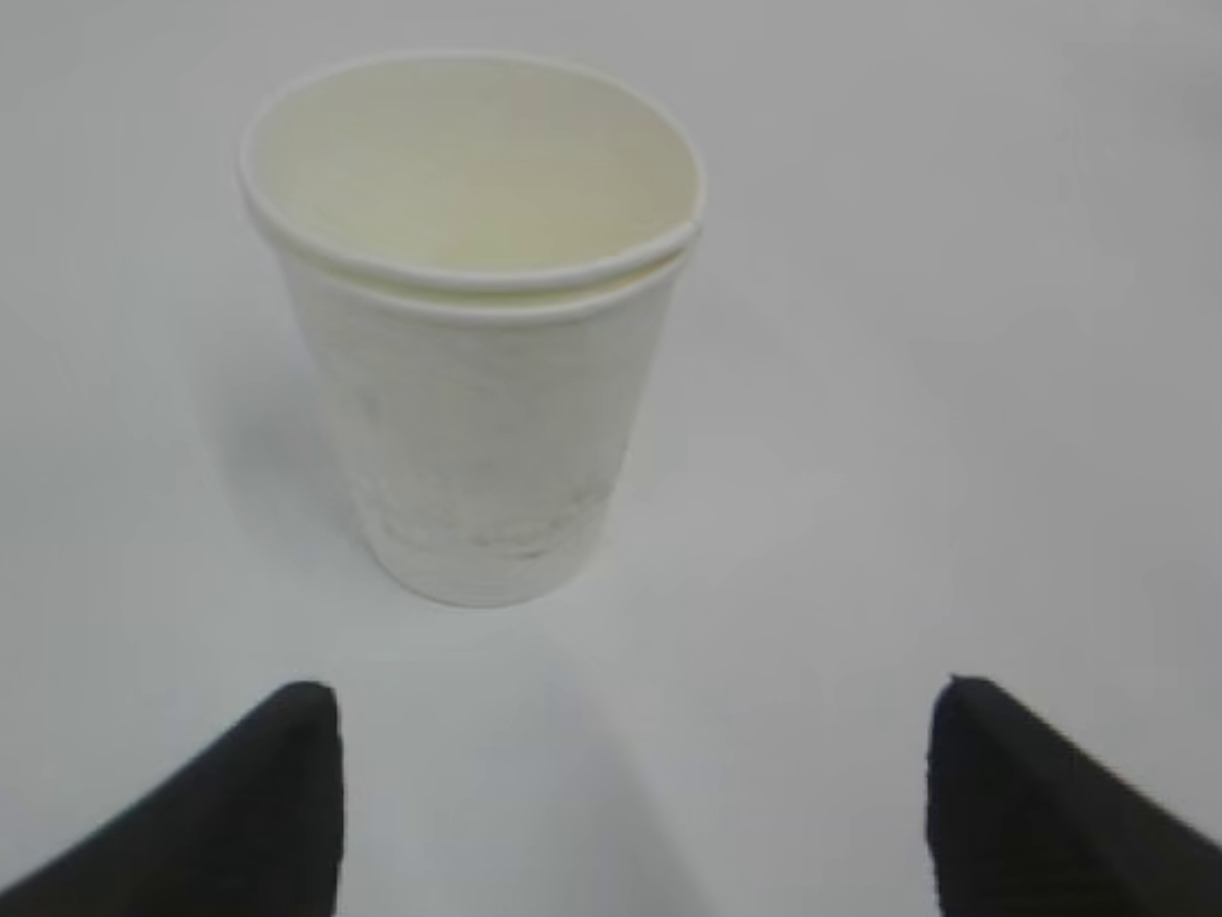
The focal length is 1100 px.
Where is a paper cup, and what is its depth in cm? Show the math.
Pixel: (475, 216)
Endpoints: (428, 54), (597, 533)
Span in the image = sqrt((597 - 428)**2 + (533 - 54)**2) = 508 px
Real span ~ 9.7 cm
Depth = focal length * real span / span in the image = 1100 * 9.7 / 508 = 21.0 cm
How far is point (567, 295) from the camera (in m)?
0.168
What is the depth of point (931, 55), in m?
0.412
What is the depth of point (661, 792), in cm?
20.1
